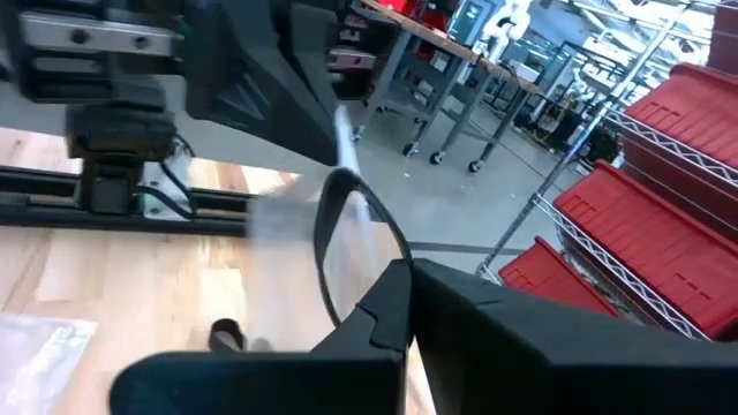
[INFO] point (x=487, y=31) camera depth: 324 cm.
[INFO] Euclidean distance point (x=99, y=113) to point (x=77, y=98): 23 cm.
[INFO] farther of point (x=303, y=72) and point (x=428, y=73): Point (x=428, y=73).
